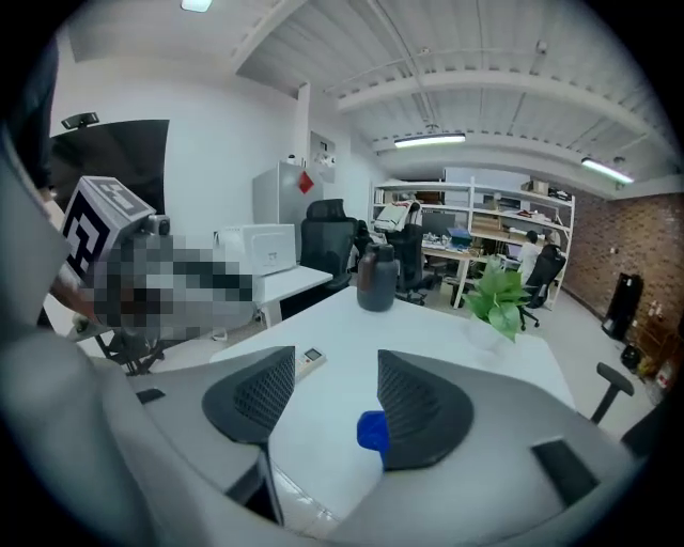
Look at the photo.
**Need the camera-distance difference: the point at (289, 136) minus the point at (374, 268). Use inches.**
The additional distance from the camera to the point at (289, 136), beyond the point at (374, 268), is 41.1 inches.

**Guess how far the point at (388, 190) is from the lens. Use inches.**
The camera sees the point at (388, 190) at a depth of 122.1 inches.

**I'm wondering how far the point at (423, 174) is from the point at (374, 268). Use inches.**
A straight line from the point at (374, 268) to the point at (423, 174) would be 169.4 inches long.

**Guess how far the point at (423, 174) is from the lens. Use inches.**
In camera coordinates, the point at (423, 174) has a depth of 134.1 inches.

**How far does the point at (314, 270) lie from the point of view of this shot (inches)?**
The point at (314, 270) appears at a camera distance of 35.6 inches.

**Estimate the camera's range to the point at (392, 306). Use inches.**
Along the camera's viewing axis, the point at (392, 306) is 22.2 inches out.

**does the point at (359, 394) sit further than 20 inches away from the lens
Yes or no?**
no

